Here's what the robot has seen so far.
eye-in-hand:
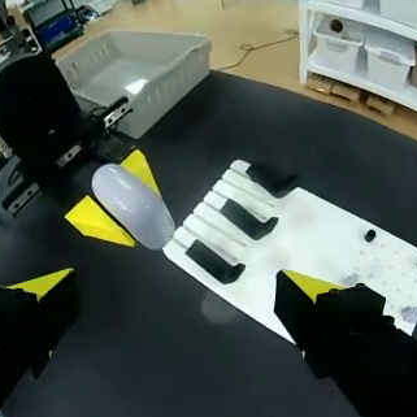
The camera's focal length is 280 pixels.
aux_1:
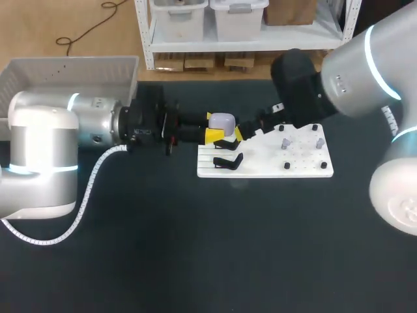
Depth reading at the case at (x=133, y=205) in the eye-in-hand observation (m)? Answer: Looking through the camera, the case at (x=133, y=205) in the eye-in-hand observation is about 0.134 m away.
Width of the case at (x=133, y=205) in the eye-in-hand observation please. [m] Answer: The width across the case at (x=133, y=205) in the eye-in-hand observation works out to 0.023 m.
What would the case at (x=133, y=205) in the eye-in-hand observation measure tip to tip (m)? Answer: Measured along its longest side, the case at (x=133, y=205) in the eye-in-hand observation is about 0.055 m.
